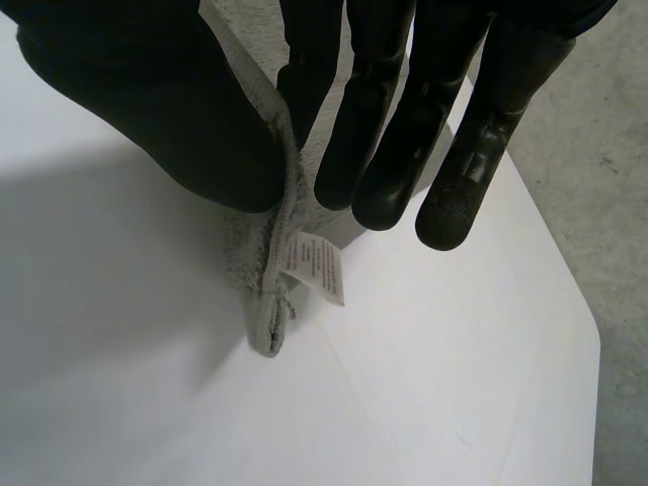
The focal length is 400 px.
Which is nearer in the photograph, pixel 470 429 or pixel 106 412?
pixel 106 412

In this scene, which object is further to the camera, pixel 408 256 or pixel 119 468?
pixel 408 256

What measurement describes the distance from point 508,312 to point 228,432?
31.6 cm

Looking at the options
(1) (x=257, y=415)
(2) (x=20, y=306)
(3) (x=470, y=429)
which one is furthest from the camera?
(3) (x=470, y=429)

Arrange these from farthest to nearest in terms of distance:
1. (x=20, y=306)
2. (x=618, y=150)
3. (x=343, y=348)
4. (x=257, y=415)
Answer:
(x=618, y=150) → (x=343, y=348) → (x=257, y=415) → (x=20, y=306)

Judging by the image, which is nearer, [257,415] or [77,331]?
[77,331]

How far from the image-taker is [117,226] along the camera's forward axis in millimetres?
139

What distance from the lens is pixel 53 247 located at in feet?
0.40

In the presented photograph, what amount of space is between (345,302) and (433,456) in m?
0.10

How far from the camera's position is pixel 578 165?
57.5cm

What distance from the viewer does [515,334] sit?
1.208 feet

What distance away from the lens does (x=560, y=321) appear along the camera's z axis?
1.603ft

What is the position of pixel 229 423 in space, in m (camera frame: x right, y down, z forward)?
(-0.033, 0.066, 0.142)

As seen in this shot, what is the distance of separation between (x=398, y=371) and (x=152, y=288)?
0.14m

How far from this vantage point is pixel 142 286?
13.8 cm

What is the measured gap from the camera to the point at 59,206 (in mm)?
127

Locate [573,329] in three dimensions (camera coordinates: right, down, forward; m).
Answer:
(0.331, 0.117, 0.517)

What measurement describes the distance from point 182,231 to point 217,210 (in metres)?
0.02

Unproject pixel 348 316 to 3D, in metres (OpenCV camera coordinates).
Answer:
(0.015, 0.040, 0.210)

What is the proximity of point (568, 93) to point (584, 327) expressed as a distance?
33.2cm

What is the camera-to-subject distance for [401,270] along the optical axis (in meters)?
0.27

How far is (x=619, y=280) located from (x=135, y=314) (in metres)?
0.68

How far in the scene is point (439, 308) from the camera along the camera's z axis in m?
0.28
